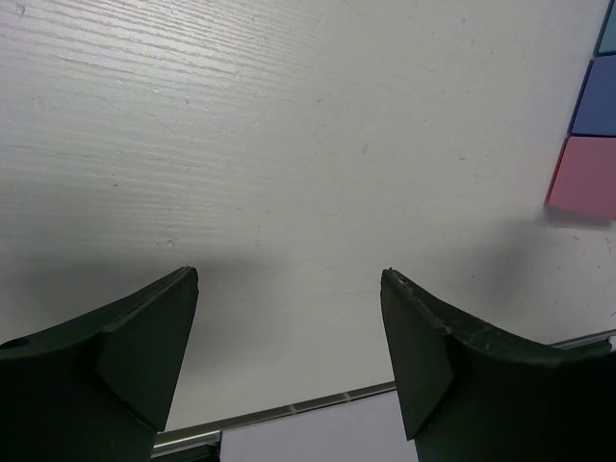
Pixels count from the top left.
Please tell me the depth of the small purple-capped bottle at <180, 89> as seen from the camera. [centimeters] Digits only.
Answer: not in frame
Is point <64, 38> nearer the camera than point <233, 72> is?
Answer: yes
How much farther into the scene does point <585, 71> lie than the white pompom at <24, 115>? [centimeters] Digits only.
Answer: not in frame
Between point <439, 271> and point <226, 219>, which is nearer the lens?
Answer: point <226, 219>
